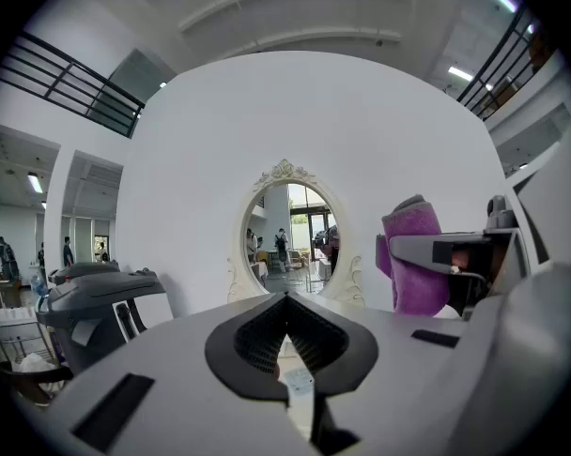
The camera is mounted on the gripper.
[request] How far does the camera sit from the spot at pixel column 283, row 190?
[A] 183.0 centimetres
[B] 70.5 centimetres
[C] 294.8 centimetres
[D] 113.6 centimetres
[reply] B
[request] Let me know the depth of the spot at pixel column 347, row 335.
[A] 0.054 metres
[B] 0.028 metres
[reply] A
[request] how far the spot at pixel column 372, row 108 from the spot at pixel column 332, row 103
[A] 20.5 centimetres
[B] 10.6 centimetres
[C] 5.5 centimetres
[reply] A
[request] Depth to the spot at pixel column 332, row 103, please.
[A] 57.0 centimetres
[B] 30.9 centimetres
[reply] A
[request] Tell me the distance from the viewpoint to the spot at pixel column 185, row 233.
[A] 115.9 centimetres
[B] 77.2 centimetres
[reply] B
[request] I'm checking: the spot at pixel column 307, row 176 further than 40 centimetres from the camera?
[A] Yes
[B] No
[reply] A
